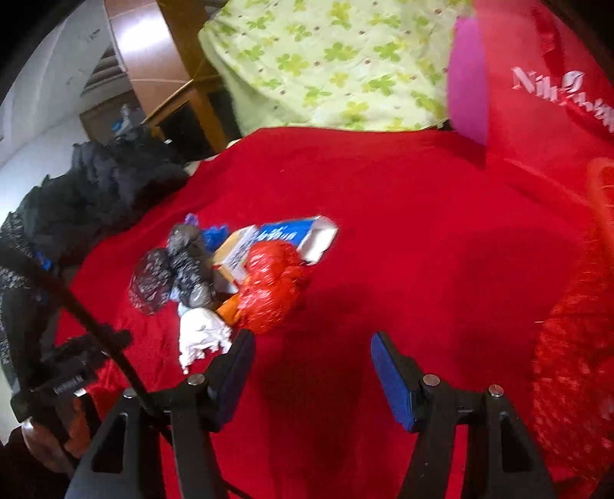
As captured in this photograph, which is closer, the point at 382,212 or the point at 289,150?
the point at 382,212

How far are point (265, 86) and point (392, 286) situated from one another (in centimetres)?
91.2

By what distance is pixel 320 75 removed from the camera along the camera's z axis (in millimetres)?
689

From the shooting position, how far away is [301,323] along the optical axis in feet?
0.739

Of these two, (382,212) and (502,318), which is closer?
(502,318)

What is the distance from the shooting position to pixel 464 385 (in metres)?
0.134

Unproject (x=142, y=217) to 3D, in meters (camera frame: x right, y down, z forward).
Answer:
(-0.523, -0.166, 0.584)

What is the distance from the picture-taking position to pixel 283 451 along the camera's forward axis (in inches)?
5.68

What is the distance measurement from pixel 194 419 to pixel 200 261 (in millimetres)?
218

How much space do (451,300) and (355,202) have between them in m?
0.212

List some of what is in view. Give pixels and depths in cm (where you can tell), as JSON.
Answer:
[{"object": "tissue", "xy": [200, 334], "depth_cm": 21.9}, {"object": "red wad", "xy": [271, 292], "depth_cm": 19.4}, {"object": "red mesh basket", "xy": [576, 346]}]

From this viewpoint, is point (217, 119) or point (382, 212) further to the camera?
point (217, 119)

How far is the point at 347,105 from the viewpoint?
2.231 feet

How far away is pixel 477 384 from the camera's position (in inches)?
5.13

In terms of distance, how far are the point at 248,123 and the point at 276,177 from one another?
0.669 metres

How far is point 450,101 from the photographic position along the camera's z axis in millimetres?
418

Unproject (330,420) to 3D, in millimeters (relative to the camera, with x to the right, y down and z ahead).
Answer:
(15, 114, 153)

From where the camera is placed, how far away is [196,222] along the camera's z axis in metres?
0.342
